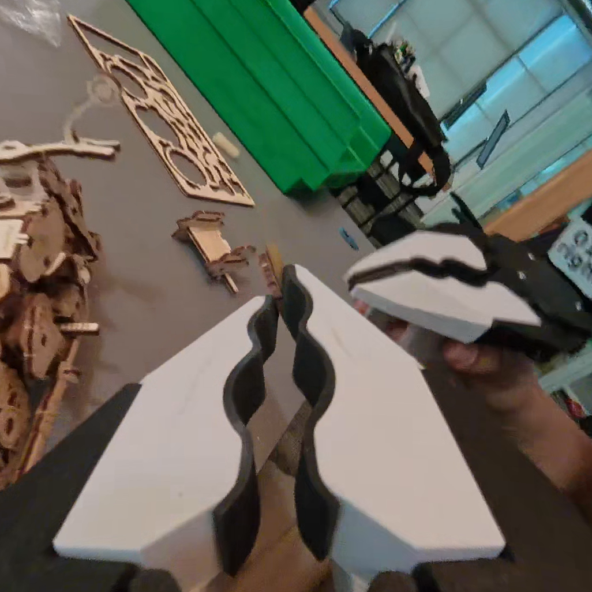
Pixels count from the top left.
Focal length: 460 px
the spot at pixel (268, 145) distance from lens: 46.8 cm
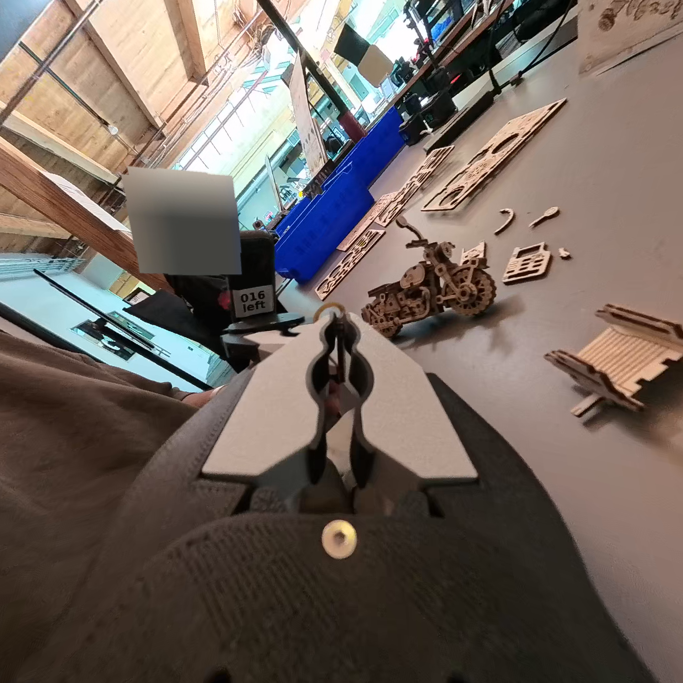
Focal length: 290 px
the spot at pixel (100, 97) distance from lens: 377.6 cm
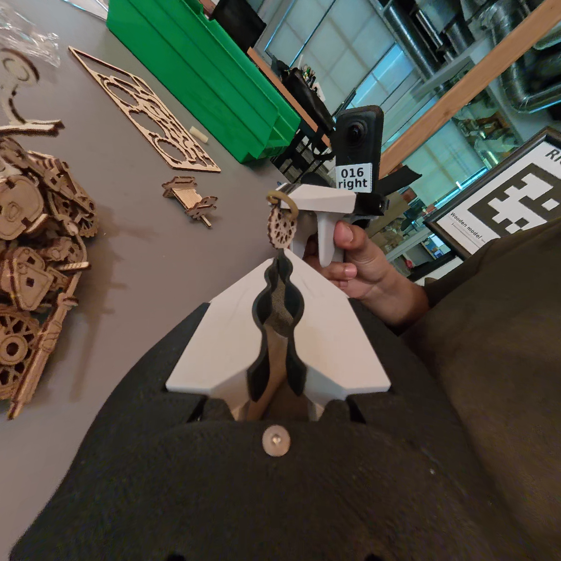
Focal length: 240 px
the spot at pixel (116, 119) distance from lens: 23.8 cm
